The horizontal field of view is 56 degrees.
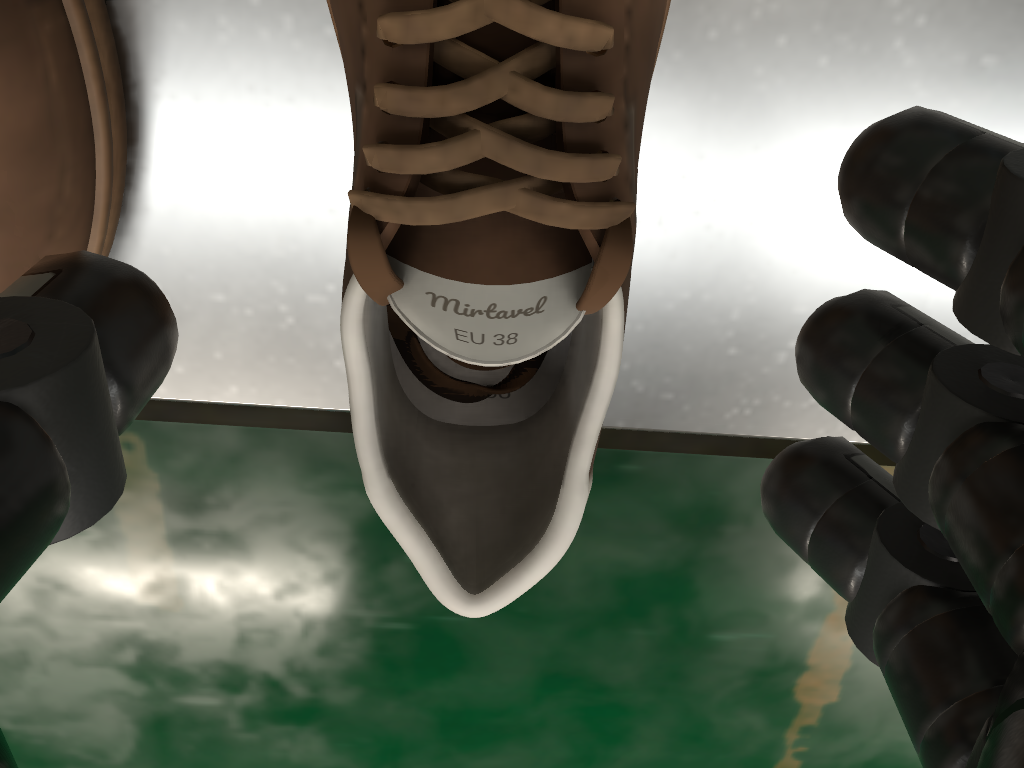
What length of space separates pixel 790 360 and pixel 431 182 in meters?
0.17

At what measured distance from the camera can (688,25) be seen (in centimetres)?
26.7

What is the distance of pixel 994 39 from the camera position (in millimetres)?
272

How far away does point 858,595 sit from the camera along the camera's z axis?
0.16 meters

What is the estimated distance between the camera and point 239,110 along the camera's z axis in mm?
277

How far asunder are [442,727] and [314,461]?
163mm

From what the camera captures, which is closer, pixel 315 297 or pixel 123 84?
pixel 123 84

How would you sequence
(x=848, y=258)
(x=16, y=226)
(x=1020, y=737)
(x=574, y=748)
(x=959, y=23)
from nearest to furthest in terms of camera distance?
1. (x=1020, y=737)
2. (x=16, y=226)
3. (x=959, y=23)
4. (x=848, y=258)
5. (x=574, y=748)

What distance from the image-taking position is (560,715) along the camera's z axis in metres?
0.44

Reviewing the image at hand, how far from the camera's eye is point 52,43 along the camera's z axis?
0.23m

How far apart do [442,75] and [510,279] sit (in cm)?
4.6

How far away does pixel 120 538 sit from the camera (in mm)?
376

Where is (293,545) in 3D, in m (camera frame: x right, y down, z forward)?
(-0.087, 0.064, 0.381)

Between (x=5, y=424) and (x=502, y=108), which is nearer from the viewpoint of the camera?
(x=5, y=424)

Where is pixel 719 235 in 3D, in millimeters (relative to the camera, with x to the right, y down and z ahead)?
(66, -47, 303)

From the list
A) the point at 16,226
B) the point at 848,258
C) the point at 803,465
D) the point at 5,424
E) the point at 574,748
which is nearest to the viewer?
the point at 5,424

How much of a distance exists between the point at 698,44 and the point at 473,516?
0.15m

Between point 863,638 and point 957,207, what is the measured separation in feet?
0.24

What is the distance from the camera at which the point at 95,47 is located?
0.25m

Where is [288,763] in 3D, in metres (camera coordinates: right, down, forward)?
(-0.107, 0.181, 0.457)

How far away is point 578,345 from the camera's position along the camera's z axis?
0.29 m

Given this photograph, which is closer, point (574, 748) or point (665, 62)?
point (665, 62)

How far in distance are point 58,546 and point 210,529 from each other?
0.06 meters
